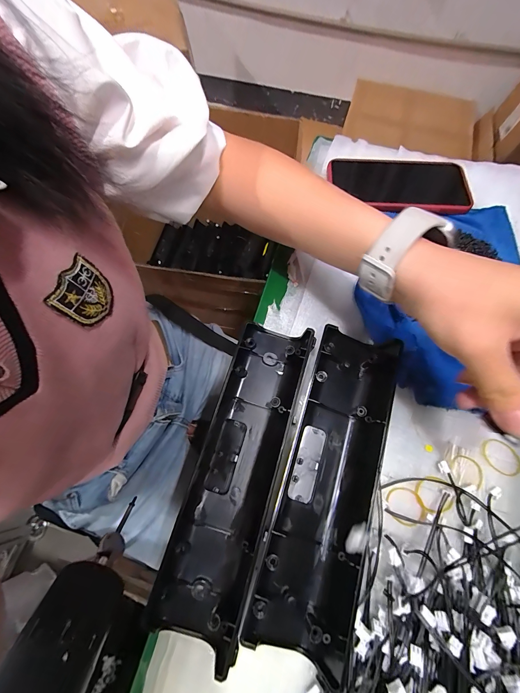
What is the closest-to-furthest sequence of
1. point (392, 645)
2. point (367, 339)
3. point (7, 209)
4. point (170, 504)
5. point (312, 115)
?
1. point (7, 209)
2. point (392, 645)
3. point (367, 339)
4. point (170, 504)
5. point (312, 115)

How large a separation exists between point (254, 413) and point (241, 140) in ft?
0.832

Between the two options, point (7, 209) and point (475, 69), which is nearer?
point (7, 209)

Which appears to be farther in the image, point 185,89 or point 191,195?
point 191,195

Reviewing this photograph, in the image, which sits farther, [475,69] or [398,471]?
[475,69]

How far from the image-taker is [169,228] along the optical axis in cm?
127.0

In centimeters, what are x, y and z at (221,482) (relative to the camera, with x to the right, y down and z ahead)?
(-3.3, 11.7, 25.1)

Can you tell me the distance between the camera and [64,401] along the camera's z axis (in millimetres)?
217

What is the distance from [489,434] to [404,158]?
328 millimetres

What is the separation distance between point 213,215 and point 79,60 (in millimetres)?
1091

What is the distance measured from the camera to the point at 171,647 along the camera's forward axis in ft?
0.712

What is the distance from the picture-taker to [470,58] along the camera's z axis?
43.66 inches

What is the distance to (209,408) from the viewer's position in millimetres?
510

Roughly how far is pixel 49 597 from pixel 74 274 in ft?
0.584

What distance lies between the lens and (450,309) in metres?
0.154

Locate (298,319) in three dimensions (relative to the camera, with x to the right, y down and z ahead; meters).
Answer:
(0.040, -0.028, 0.303)

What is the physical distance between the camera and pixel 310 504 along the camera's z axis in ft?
0.787

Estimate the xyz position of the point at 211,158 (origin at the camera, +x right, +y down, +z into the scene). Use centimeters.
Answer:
(-4.3, -16.6, 25.9)

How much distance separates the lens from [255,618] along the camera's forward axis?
0.675 feet

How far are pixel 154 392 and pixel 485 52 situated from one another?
1.635 meters

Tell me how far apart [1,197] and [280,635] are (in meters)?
0.333

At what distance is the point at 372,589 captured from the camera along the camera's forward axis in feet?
0.738

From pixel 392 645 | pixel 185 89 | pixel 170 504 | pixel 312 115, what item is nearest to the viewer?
pixel 392 645
